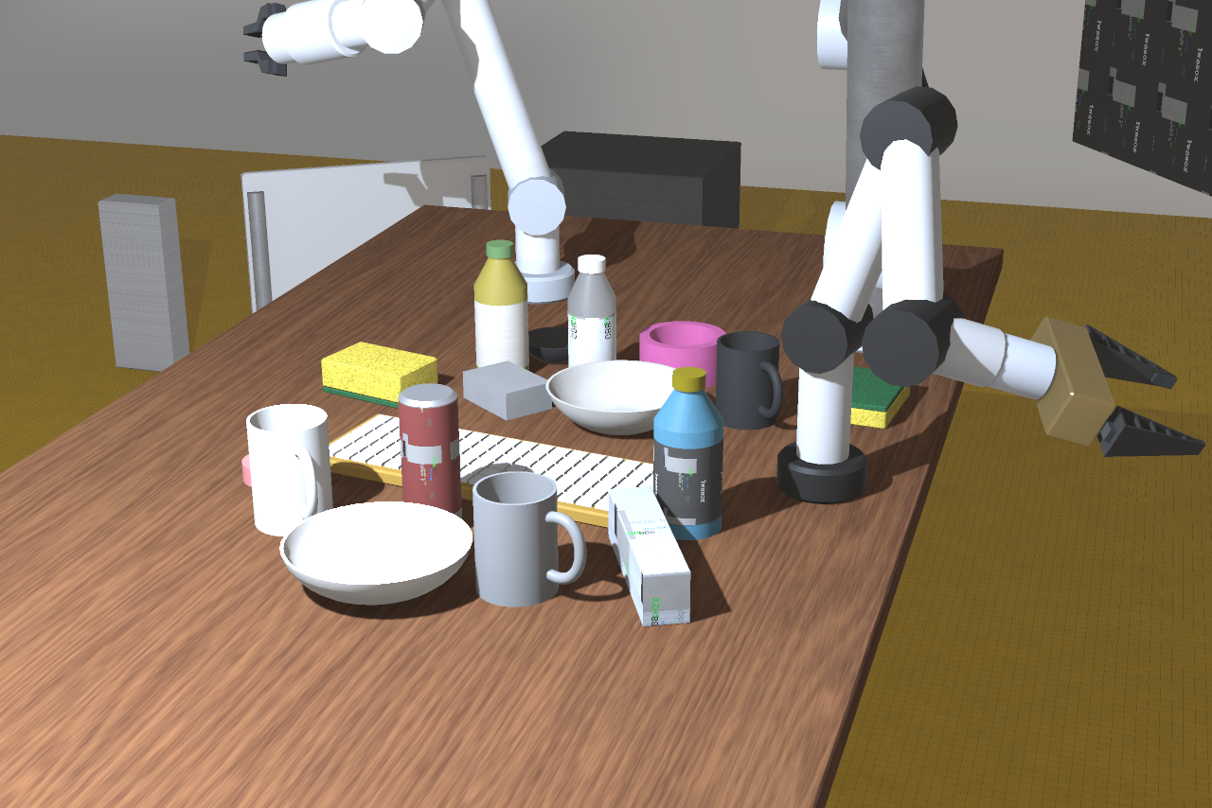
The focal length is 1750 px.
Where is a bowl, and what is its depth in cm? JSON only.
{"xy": [376, 551], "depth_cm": 155.1}
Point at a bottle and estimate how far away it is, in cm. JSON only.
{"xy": [592, 314], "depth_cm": 190.4}
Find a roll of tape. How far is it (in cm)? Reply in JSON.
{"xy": [682, 345], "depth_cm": 194.0}
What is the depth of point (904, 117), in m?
1.50
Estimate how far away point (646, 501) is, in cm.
154.8
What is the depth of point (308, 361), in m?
2.04
